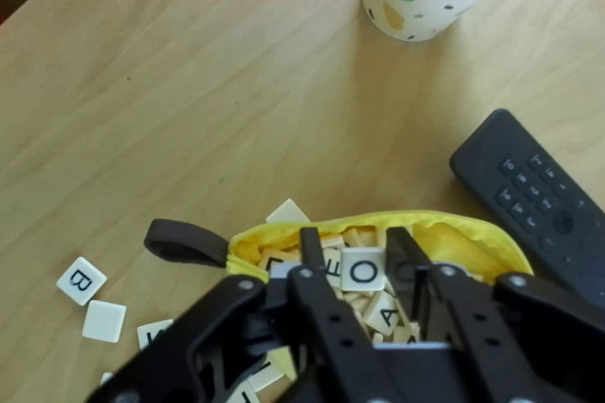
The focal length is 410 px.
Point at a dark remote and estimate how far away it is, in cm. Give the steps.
Location: (542, 207)
Endpoints: (528, 252), (588, 196)
Span in the image = √((588 − 528)² + (252 − 196)²) = 82 px
Real span ≈ 4.5 cm
Distance = focal length × real span / span in the image = 410 × 4.5 / 82 = 22.5 cm
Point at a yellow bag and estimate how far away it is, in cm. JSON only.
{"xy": [472, 235], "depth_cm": 20.9}
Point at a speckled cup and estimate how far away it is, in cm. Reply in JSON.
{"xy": [416, 17], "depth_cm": 21.0}
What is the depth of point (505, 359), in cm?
8.2
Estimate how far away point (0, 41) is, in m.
0.23
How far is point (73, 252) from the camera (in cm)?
22.0
